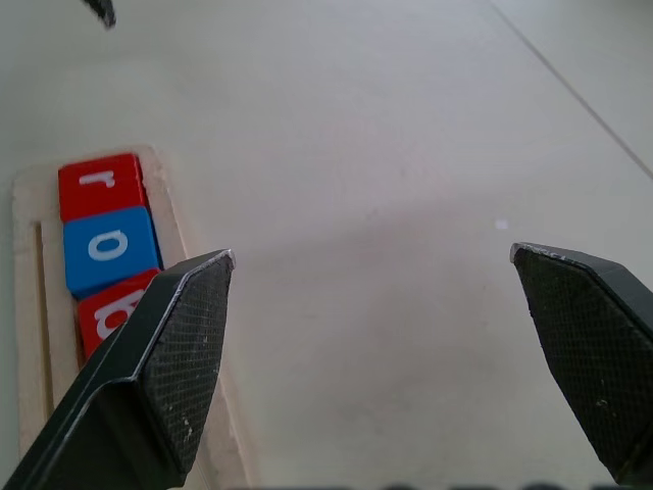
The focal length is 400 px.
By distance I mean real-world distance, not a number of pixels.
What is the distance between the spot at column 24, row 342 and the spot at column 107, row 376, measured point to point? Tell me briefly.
Around 0.104 m, point to point.

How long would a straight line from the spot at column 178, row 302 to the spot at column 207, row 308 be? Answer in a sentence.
It's about 0.013 m.

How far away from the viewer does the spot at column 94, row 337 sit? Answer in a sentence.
I'd estimate 0.130 m.

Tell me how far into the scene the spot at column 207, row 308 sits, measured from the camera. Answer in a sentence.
Its depth is about 0.082 m.

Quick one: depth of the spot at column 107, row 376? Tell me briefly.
Maybe 0.057 m.

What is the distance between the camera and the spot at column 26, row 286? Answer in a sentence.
It's about 0.143 m away.

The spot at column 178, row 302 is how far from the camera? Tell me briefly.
Close to 0.069 m.

